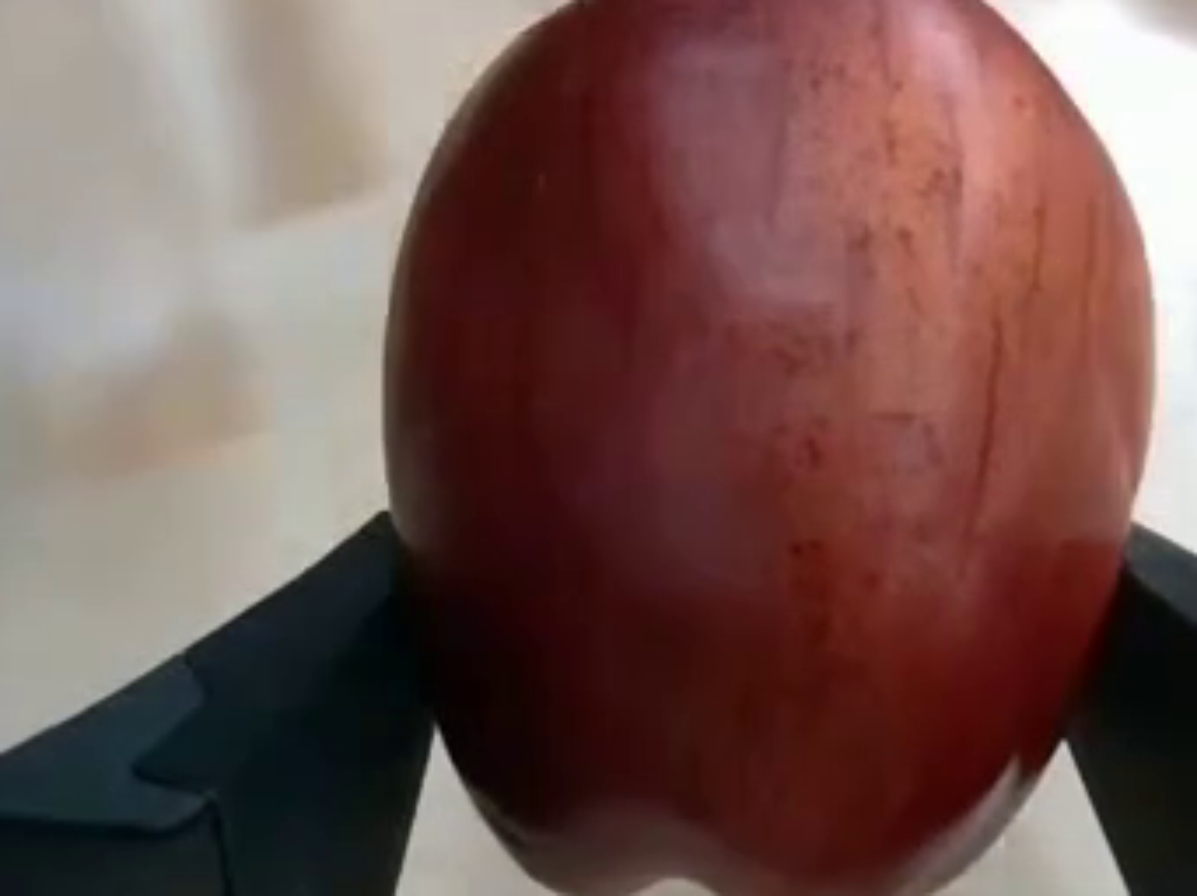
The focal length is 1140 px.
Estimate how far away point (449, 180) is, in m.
0.08
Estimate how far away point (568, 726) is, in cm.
7.8
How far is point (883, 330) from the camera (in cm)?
7.2
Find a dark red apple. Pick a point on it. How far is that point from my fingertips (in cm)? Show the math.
Where the fingertips would meet: pixel (773, 572), depth ~ 10.9 cm
Dark red apple: pixel (775, 302), depth ~ 7.2 cm
Ahead = object depth - fingertip depth = 7.2 - 10.9 = -3.7 cm
Right of the fingertips ~ -0.3 cm
Down from the fingertips ~ -2.3 cm
Total distance = sqrt(ahead**2 + right**2 + down**2) = sqrt((-3.7)**2 + (-0.3)**2 + (-2.3)**2) = 4.4 cm
